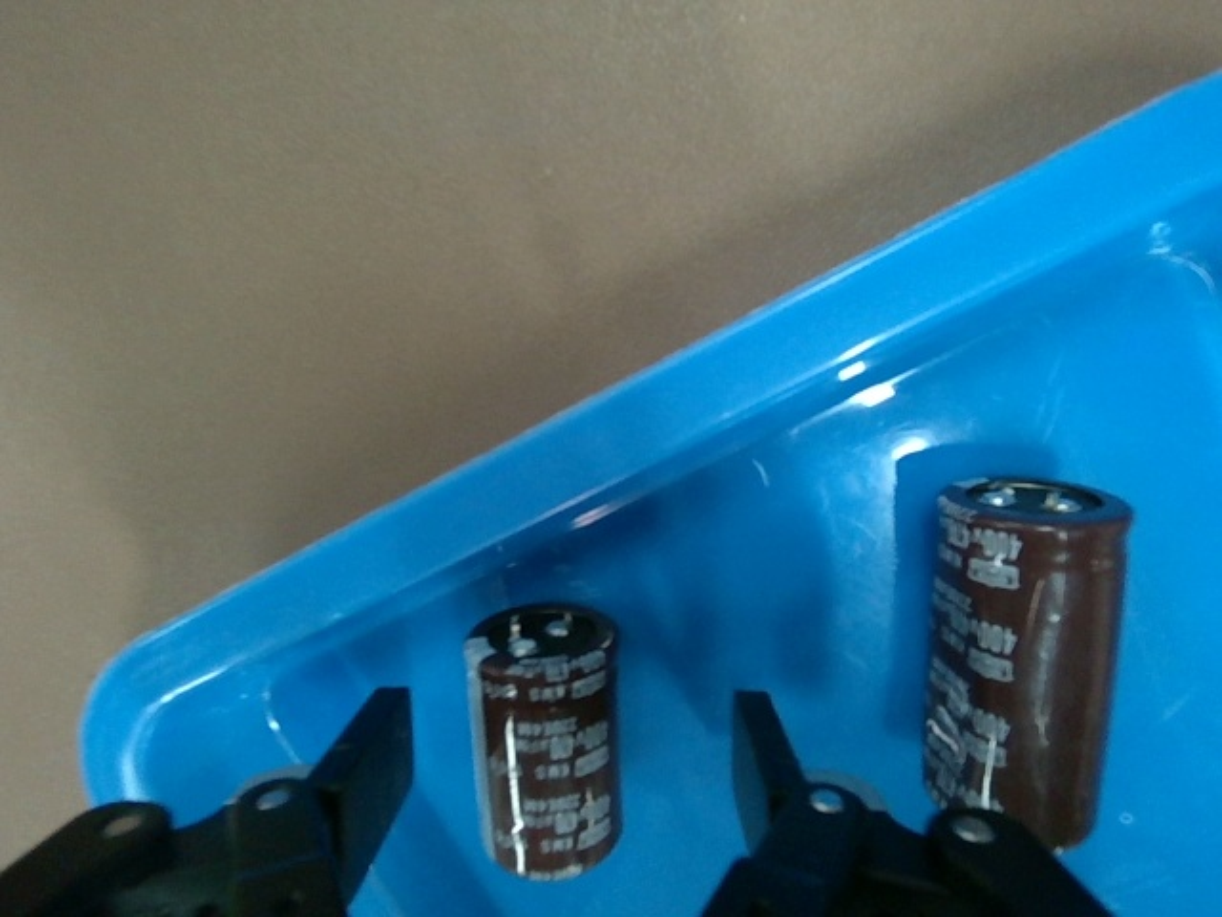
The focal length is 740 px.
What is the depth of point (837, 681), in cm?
15.6
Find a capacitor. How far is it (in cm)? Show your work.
Pixel: (548, 734)
Opposite edges: (540, 606), (546, 880)
Apparent size = √((546 − 540)² + (880 − 606)²) = 274 px
Physical size ≈ 5.3 cm
Distance from the camera = focal length × physical size ÷ apparent size = 740 × 5.3 ÷ 274 = 14.3 cm
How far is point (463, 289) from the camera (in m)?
0.150
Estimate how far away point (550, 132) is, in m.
0.140
